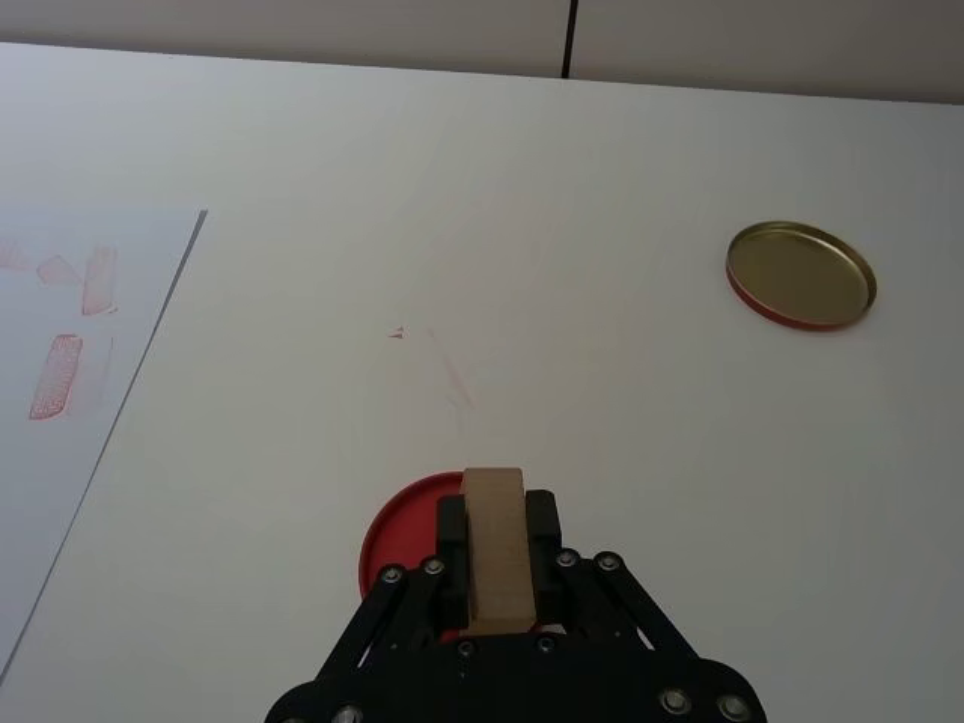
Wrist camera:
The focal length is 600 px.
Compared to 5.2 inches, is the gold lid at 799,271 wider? No.
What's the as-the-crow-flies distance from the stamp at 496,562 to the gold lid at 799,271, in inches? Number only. 8.5
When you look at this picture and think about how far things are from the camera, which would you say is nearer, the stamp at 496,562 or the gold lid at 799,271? stamp
